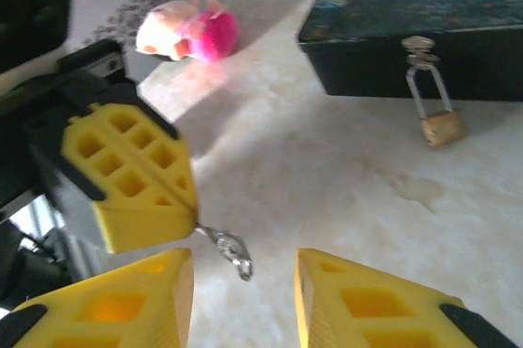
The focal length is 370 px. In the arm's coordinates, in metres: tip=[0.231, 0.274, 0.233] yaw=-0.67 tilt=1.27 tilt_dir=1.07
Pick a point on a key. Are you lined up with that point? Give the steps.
Key: at (227, 244)
Spot straight below the gripper: below the picture
Gap right in the picture ≈ -0.028 m
Gap up in the picture ≈ 0.031 m
Picture right, in the arm's axes = (cos(yaw), sin(yaw)) = (cos(-0.67), sin(-0.67)) = (0.784, -0.621)
Picture up, in the arm's axes = (-sin(yaw), cos(yaw)) = (0.621, 0.784)
Move = gap right · picture right + gap up · picture up = -0.028 · (0.784, -0.621) + 0.031 · (0.621, 0.784) = (-0.003, 0.042) m
Target = tip + move = (0.231, 0.274) + (-0.003, 0.042) = (0.228, 0.316) m
Distance to move = √((-0.003)² + 0.042²) = 0.042 m
Lined up (within 0.02 m)? 0.042 ≥ 0.02, so no
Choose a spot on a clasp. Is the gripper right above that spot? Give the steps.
Clasp: at (419, 48)
Spot straight below the gripper: below the picture
Gap right in the picture ≈ 0.092 m
Gap up in the picture ≈ 0.221 m
Picture right, in the arm's axes = (cos(yaw), sin(yaw)) = (cos(-0.67), sin(-0.67)) = (0.784, -0.621)
Picture up, in the arm's axes = (-sin(yaw), cos(yaw)) = (0.621, 0.784)
Move = gap right · picture right + gap up · picture up = 0.092 · (0.784, -0.621) + 0.221 · (0.621, 0.784) = (0.209, 0.116) m
Target = tip + move = (0.231, 0.274) + (0.209, 0.116) = (0.440, 0.390) m
Distance to move = √(0.209² + 0.116²) = 0.239 m
Lined up (within 0.02 m)? 0.239 ≥ 0.02, so no
